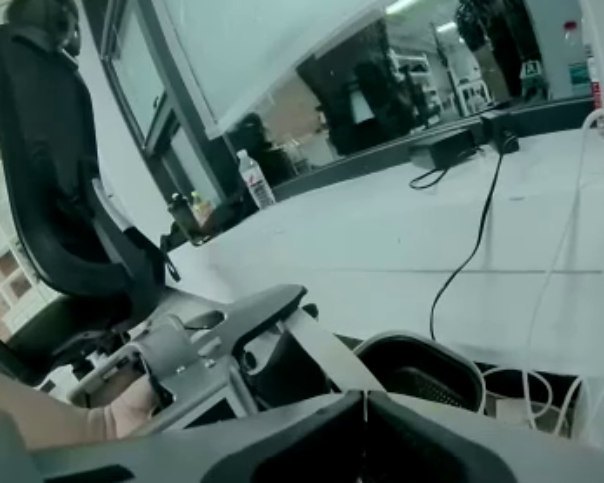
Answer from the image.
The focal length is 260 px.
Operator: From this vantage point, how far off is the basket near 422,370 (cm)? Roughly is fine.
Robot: approx. 32 centimetres
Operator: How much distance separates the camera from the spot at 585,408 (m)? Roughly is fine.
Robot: approx. 0.18 metres
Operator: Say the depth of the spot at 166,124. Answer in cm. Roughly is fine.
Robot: approx. 141 centimetres
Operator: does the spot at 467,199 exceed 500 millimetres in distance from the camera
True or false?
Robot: false
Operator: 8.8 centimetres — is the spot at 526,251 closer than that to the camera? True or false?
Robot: false
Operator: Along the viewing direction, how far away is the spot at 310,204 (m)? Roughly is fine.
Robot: approx. 0.65 metres
